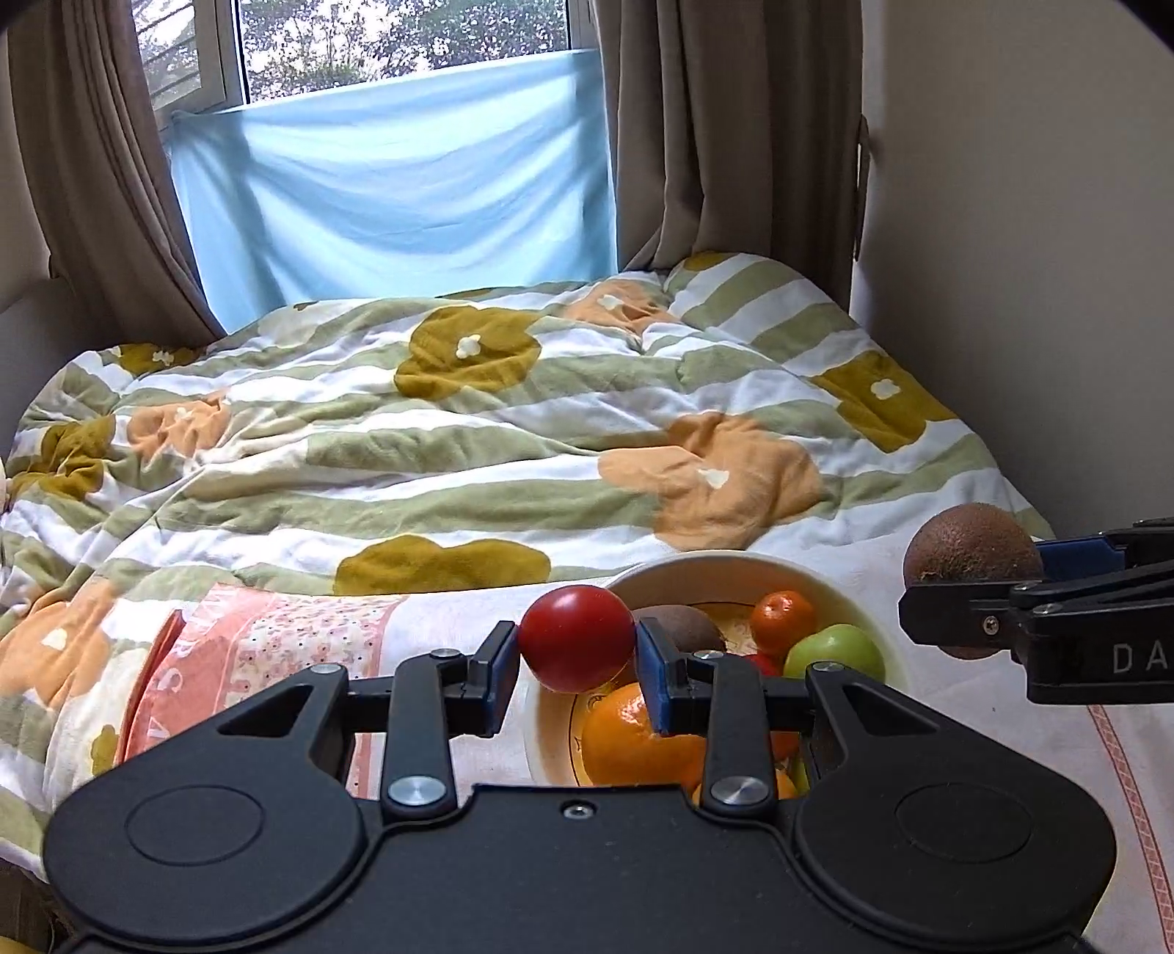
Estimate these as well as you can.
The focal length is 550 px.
Prompt: If someone who confuses left with right were asked to point at the object on the left here, which would they point at, the green apple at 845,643 or the small red tomato at 577,634?
Response: The green apple.

Prompt: If the camera turned toward the green apple and badly overshot, from which edge of the view would the green apple leave, right or left?
Response: Left.

